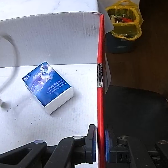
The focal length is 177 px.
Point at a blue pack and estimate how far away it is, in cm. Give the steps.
Location: (48, 85)
Edge pixels: (35, 97), (61, 76)
Apparent size = √((61 − 35)² + (97 − 76)²) = 33 px
Physical size ≈ 5.1 cm
Distance from the camera = focal length × physical size / apparent size = 177 × 5.1 / 33 = 27.4 cm
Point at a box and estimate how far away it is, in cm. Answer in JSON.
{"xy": [45, 32], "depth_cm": 25.7}
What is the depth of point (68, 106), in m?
0.273
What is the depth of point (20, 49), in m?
0.287
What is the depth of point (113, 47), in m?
1.269
